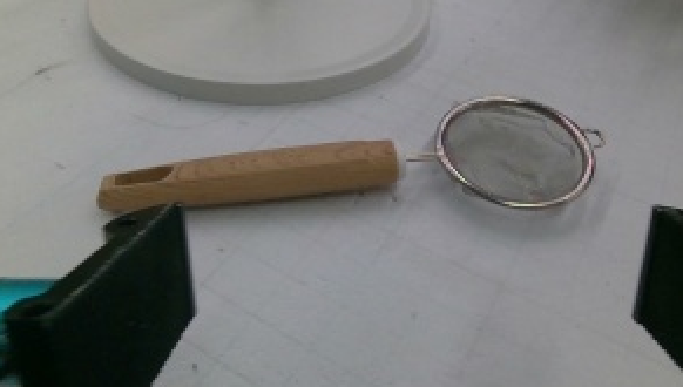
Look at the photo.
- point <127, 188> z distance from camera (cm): 20
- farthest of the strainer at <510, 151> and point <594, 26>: point <594, 26>
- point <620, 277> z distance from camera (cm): 20
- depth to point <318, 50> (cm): 28
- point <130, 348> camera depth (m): 0.08
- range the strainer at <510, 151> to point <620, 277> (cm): 8
